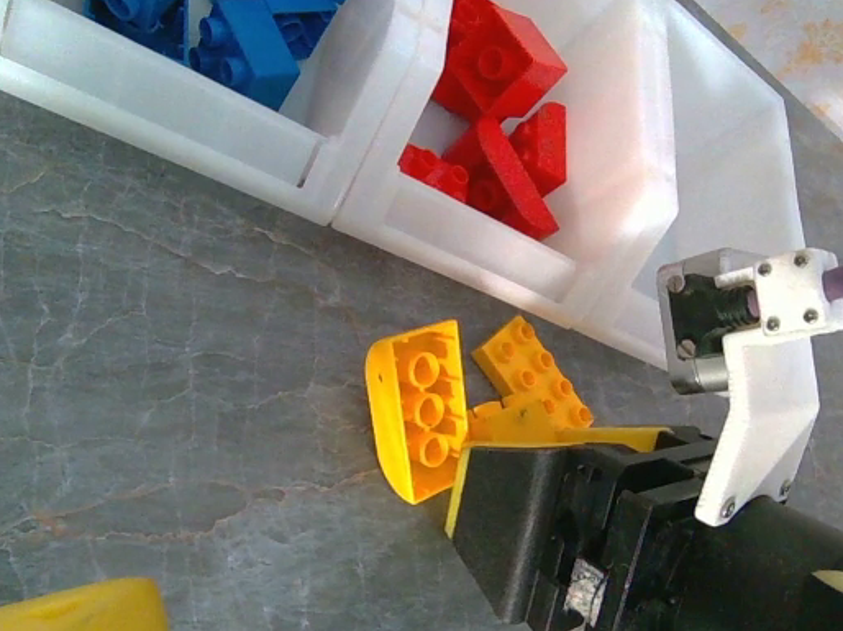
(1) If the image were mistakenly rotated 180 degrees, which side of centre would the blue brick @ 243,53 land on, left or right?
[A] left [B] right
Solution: B
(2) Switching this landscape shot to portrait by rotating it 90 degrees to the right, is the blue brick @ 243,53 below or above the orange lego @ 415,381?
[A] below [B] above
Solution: B
